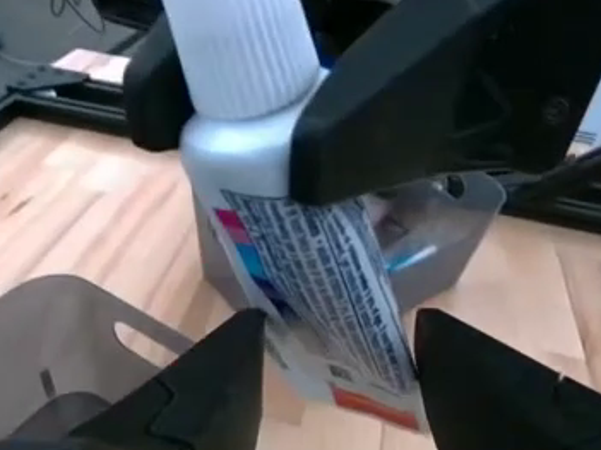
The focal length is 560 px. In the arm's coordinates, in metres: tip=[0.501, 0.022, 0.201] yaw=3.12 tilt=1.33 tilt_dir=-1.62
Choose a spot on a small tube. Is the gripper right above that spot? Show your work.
Small tube: at (255, 153)
Spot straight below the gripper: (343, 337)
Error right in the image: about -0.021 m
Error up in the image: about -0.017 m, ignoring height (the point only appears above the landing spot because of the viewpoint)
Image right, in the arm's axes = (cos(yaw), sin(yaw)) = (cos(3.12), sin(3.12)) = (-1.000, 0.022)
Image up, in the arm's axes = (-sin(yaw), cos(yaw)) = (-0.022, -1.000)
Move = error right * image right + error up * image up = -0.021 * (-1.000, 0.022) + (-0.017) * (-0.022, -1.000) = (0.021, 0.017) m
New position = tip + move = (0.501, 0.022) + (0.021, 0.017) = (0.522, 0.039) m
Length of the move = sqrt(0.021^2 + 0.017^2) = 0.027 m
Lined up (within 0.02 m)? 0.027 >= 0.02, so no
